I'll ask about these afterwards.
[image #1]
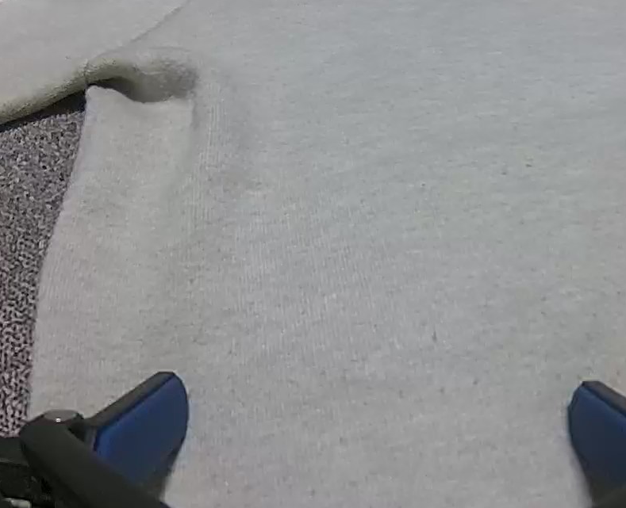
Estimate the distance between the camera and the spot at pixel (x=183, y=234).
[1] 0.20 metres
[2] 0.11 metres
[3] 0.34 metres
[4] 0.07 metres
[1] 0.20 metres
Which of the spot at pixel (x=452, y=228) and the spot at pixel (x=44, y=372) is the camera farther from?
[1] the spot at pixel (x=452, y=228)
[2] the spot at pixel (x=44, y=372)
[1] the spot at pixel (x=452, y=228)
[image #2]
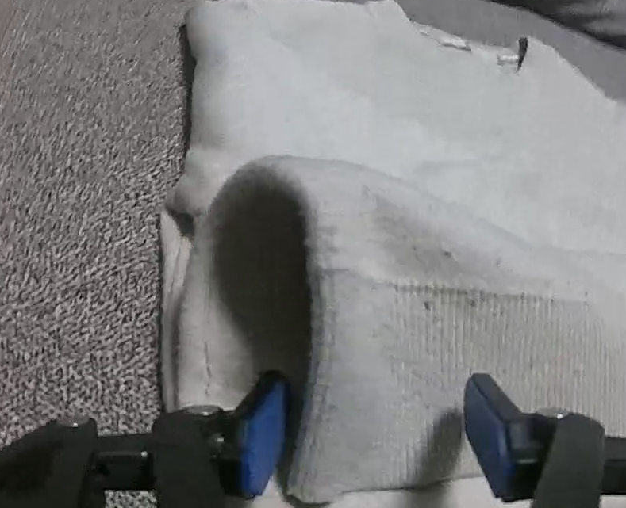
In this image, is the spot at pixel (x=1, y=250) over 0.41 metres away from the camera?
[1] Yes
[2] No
[2] No
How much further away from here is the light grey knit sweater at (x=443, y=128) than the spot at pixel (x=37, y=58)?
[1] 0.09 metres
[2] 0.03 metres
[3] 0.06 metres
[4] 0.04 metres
[3] 0.06 metres
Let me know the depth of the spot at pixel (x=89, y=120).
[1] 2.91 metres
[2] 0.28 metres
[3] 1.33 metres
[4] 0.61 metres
[2] 0.28 metres
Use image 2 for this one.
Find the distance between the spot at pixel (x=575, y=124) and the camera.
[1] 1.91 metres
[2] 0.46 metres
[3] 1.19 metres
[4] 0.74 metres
[2] 0.46 metres
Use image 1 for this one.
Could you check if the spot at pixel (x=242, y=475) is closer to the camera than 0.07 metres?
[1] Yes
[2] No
[2] No
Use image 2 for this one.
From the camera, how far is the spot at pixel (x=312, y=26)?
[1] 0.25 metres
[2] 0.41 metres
[2] 0.41 metres
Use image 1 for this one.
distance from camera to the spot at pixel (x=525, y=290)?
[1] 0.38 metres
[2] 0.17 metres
[2] 0.17 metres
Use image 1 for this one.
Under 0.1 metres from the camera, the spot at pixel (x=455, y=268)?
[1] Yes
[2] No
[2] No
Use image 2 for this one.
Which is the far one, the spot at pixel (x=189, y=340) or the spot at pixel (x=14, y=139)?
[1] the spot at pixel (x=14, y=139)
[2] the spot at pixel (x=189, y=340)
[1] the spot at pixel (x=14, y=139)
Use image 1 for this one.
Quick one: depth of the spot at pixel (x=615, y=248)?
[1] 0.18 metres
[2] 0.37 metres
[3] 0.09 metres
[1] 0.18 metres
